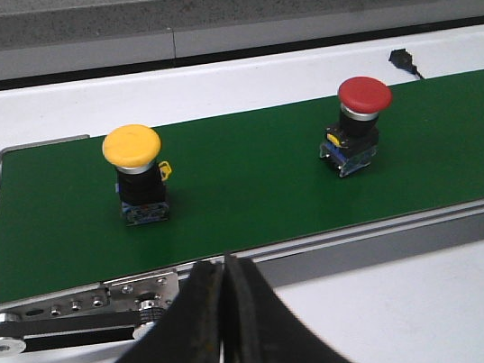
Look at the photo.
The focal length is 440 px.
Suppose I rotate this shot 90° counterclockwise to make it portrait. Will the red mushroom-capped button at (365, 95) sit lower or higher in the frame than the yellow mushroom-capped button at (131, 146)?
A: lower
B: higher
B
If I tell someone standing where the camera is to look right of the red mushroom-capped button at (365, 95) to find the yellow mushroom-capped button at (131, 146), is that correct advice?
A: no
B: yes
A
